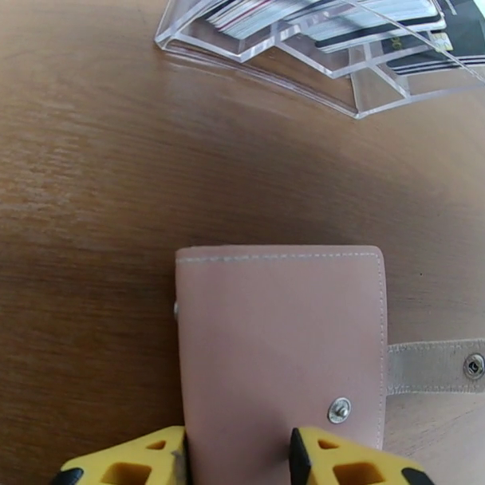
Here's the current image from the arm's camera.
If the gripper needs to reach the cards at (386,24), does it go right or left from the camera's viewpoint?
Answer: right
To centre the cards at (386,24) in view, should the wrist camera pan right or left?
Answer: right
